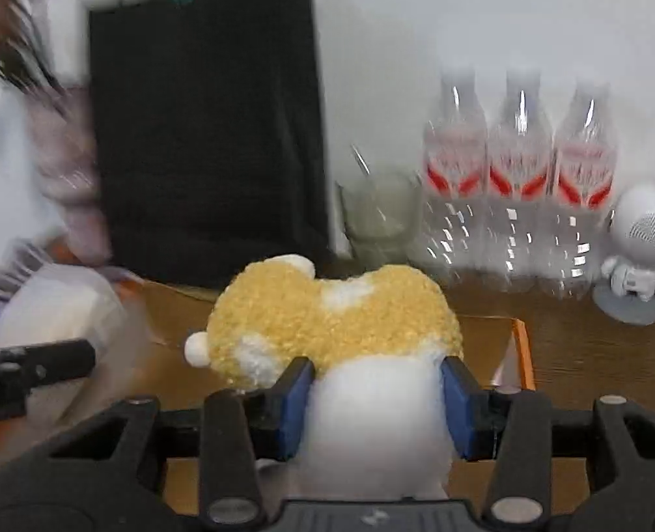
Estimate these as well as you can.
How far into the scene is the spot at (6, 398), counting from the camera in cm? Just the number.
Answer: 14.3
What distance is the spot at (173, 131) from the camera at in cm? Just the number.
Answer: 45.3
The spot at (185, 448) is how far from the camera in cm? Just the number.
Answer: 9.1
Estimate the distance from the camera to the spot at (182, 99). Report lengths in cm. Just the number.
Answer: 43.5
